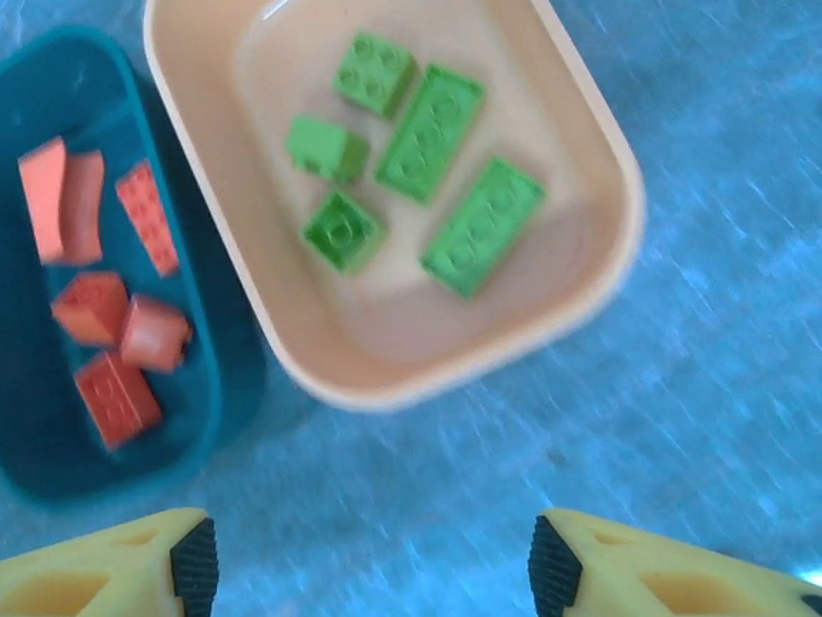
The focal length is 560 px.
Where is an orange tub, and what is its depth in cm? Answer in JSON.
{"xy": [366, 343], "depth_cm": 29.5}
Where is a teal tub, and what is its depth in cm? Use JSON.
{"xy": [16, 364], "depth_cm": 33.8}
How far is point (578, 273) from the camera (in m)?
0.259
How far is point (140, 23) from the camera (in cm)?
35.1
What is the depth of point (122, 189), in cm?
34.0
